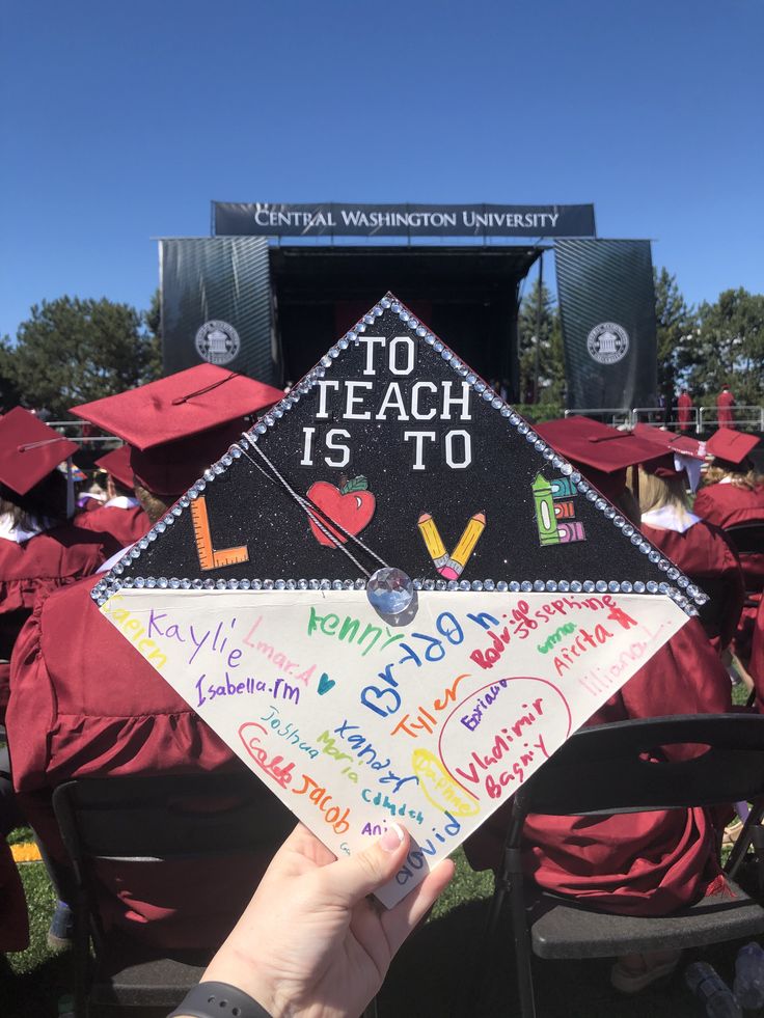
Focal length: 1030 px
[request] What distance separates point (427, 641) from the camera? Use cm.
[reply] About 56.3 centimeters.
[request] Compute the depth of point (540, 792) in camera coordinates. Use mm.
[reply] About 786 millimeters.
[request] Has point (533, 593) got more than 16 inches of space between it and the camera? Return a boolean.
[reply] True
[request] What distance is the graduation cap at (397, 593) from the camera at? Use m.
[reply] About 0.567 meters.
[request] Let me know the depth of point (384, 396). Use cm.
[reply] About 58.3 centimeters.
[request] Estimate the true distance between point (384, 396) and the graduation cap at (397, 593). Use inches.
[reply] About 4.4 inches.
